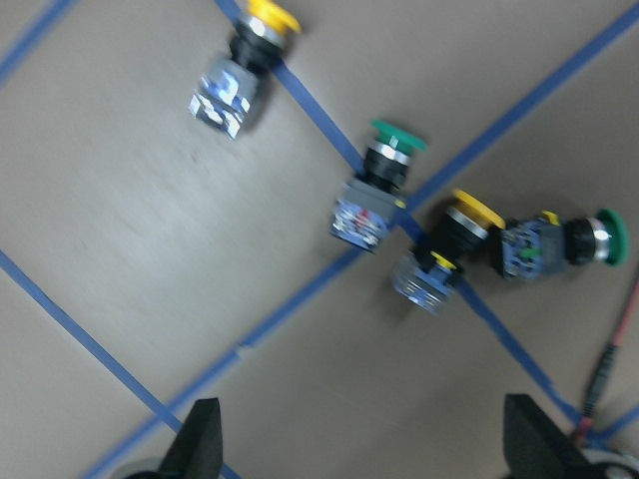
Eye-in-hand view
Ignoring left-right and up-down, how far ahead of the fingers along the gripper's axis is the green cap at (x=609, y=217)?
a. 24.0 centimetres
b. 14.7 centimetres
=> b. 14.7 centimetres
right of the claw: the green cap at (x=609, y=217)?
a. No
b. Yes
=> b. Yes
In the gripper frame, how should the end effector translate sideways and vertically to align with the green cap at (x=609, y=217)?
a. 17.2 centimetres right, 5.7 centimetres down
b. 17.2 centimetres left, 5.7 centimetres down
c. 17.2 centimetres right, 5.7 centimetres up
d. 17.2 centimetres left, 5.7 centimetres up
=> c. 17.2 centimetres right, 5.7 centimetres up
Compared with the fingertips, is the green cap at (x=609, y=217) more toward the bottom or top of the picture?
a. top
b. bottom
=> a. top
